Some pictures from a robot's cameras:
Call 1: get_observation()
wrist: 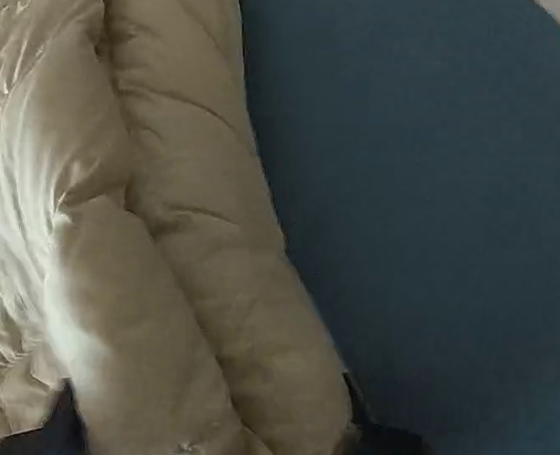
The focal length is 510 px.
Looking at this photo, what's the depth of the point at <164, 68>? 4.6 inches
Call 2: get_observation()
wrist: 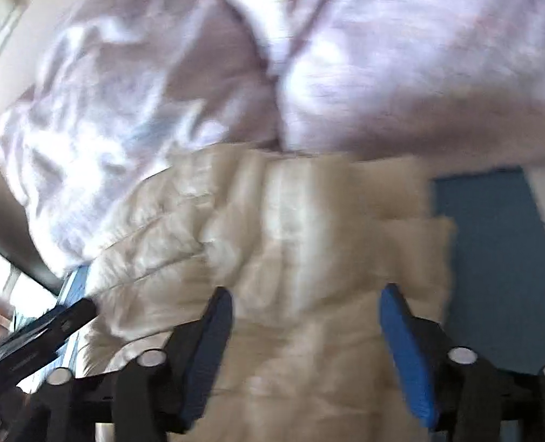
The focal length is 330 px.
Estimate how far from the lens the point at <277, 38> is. 10.8 inches
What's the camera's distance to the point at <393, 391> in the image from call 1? 3.9 inches
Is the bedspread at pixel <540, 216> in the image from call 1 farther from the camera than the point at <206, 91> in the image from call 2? no
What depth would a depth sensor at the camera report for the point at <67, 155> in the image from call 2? 17.2 inches
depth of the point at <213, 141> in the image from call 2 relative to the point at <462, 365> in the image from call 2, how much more 11.8 inches
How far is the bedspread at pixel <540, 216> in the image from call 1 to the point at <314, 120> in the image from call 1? 2.2 inches
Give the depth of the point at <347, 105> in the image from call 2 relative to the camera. 11.0 inches
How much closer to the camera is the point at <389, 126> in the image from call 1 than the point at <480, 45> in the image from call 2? 3.1 inches
